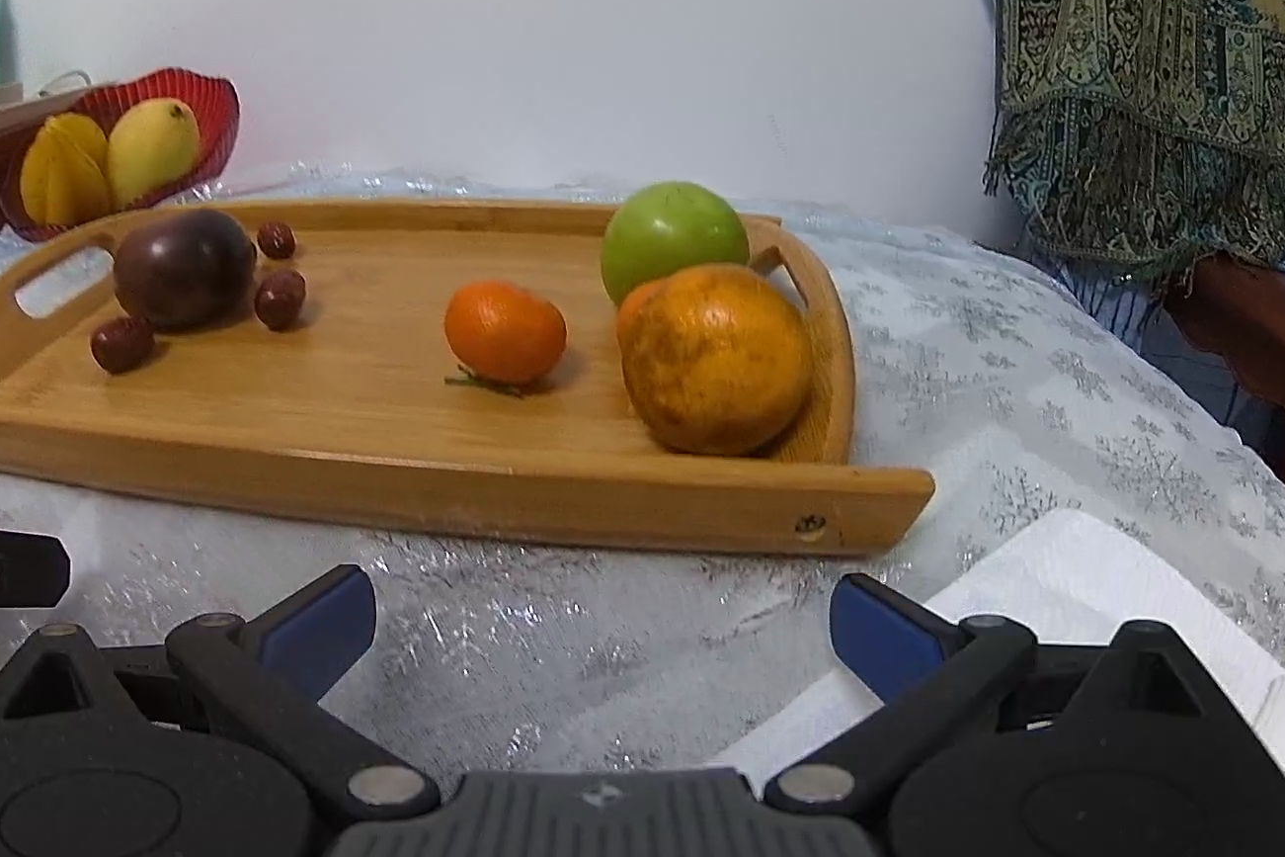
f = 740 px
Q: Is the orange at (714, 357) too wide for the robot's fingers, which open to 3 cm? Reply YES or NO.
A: YES
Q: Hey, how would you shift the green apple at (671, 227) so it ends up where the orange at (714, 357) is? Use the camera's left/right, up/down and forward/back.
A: 0.4 cm to the right / 5.2 cm down / 7.9 cm back
